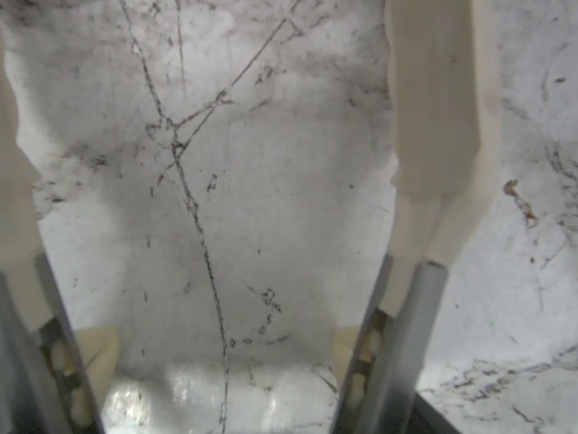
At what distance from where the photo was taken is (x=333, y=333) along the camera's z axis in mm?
111

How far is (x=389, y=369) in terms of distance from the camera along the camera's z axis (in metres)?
0.070

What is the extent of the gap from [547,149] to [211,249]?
116 millimetres

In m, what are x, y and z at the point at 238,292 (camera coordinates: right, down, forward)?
(-0.016, 0.021, 0.100)

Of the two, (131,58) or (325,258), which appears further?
(325,258)

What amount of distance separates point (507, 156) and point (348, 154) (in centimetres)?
5.6

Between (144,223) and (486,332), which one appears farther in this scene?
(486,332)

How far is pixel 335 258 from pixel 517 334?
0.075 m

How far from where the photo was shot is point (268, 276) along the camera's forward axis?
10.2 cm

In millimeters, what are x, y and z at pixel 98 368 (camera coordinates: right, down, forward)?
(-47, 35, 76)

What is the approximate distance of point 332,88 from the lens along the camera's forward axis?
0.099m

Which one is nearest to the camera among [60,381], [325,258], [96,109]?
[60,381]

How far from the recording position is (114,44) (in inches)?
3.12

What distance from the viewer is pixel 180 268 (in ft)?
0.306

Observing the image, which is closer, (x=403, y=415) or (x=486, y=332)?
(x=403, y=415)

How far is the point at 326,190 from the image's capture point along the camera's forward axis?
103 mm

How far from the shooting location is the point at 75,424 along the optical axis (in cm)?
5.9

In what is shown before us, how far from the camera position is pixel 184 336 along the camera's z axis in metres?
0.097

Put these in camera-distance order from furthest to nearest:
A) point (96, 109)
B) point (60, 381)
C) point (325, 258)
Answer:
point (325, 258), point (96, 109), point (60, 381)

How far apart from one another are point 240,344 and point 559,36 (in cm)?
13.7

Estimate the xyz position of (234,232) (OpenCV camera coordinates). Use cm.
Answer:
(-1.7, 0.4, 9.6)

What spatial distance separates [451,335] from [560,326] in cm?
4.4
